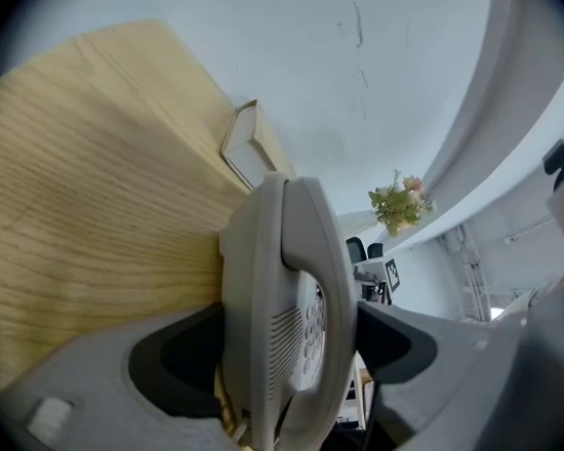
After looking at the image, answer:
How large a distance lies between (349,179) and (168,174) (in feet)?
1.75

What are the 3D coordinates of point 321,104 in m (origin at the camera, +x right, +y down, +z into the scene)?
(0.073, -0.243, 0.257)

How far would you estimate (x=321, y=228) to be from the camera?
0.234 feet

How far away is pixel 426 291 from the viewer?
2185mm

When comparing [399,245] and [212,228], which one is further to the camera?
[399,245]

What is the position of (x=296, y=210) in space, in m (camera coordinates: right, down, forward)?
(0.008, -0.008, 0.079)

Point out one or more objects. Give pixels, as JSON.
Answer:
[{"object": "telephone", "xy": [288, 297]}]

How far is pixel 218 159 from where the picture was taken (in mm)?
161

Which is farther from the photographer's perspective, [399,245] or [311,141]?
[399,245]

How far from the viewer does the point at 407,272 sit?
2.45m

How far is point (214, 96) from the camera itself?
0.18m

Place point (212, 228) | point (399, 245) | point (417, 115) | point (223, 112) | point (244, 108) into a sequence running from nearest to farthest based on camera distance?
point (212, 228)
point (223, 112)
point (244, 108)
point (417, 115)
point (399, 245)

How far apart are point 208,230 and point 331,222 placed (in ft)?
0.32

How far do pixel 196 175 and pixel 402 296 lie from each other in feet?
11.91

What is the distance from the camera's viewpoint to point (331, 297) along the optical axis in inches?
2.50

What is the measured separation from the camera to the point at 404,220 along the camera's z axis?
0.32m

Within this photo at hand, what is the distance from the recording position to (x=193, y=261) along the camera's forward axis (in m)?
0.10

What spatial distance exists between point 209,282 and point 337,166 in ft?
1.49
